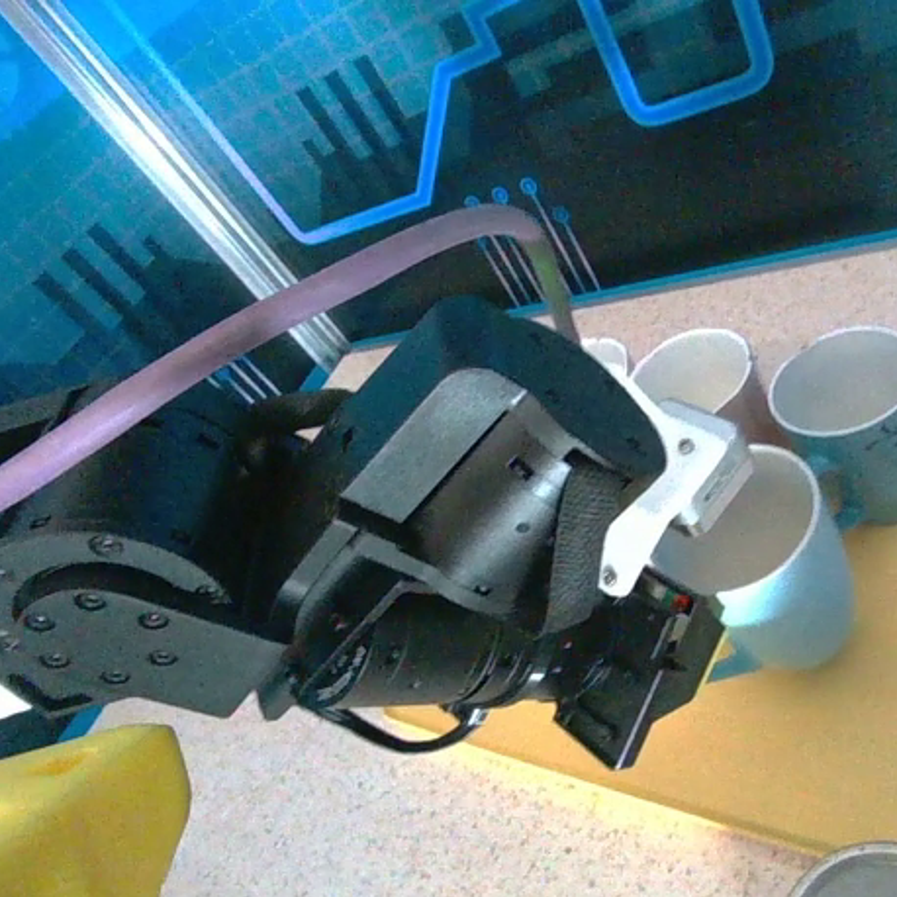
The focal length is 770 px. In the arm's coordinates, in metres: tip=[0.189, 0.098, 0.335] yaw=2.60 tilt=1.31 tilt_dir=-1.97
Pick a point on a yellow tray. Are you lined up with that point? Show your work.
Yellow tray: at (807, 762)
Where the gripper would land if it went straight down: below the picture
Gap right in the picture ≈ -0.018 m
Gap up in the picture ≈ 0.144 m
Picture right, in the arm's axes = (cos(yaw), sin(yaw)) = (cos(2.60), sin(2.60)) = (-0.857, 0.516)
Picture up, in the arm's axes = (-sin(yaw), cos(yaw)) = (-0.516, -0.857)
Move = gap right · picture right + gap up · picture up = -0.018 · (-0.857, 0.516) + 0.144 · (-0.516, -0.857) = (-0.059, -0.133) m
Target = tip + move = (0.189, 0.098) + (-0.059, -0.133) = (0.130, -0.035) m
Distance to move = √((-0.059)² + (-0.133)²) = 0.145 m
Lined up (within 0.02 m)? 0.145 ≥ 0.02, so no
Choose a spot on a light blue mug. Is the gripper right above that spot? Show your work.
Light blue mug: at (850, 400)
Where the gripper would land if it went straight down: below the picture
Gap right in the picture ≈ 0.069 m
Gap up in the picture ≈ 0.303 m
Picture right, in the arm's axes = (cos(yaw), sin(yaw)) = (cos(2.60), sin(2.60)) = (-0.857, 0.516)
Picture up, in the arm's axes = (-sin(yaw), cos(yaw)) = (-0.516, -0.857)
Move = gap right · picture right + gap up · picture up = 0.069 · (-0.857, 0.516) + 0.303 · (-0.516, -0.857) = (-0.215, -0.224) m
Target = tip + move = (0.189, 0.098) + (-0.215, -0.224) = (-0.026, -0.126) m
Distance to move = √((-0.215)² + (-0.224)²) = 0.310 m
Lined up (within 0.02 m)? 0.310 ≥ 0.02, so no
